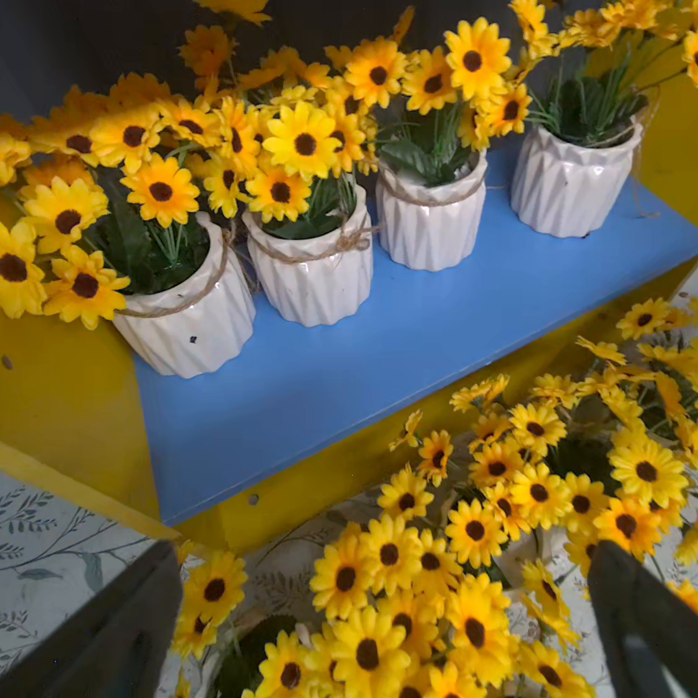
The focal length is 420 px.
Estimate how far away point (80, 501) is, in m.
0.20
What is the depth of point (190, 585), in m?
0.23
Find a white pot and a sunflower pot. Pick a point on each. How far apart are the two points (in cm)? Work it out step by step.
White pot: pixel (189, 341), depth: about 27.7 cm
Sunflower pot: pixel (313, 273), depth: about 28.7 cm
Difference across the image: about 9.2 cm
Depth difference = 28.7 - 27.7 = 1.0 cm
Straight-line distance = sqrt(difference across the image^2 + depth difference^2) = sqrt(9.2^2 + 1.0^2) = 9.3 cm
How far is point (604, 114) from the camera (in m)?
0.32
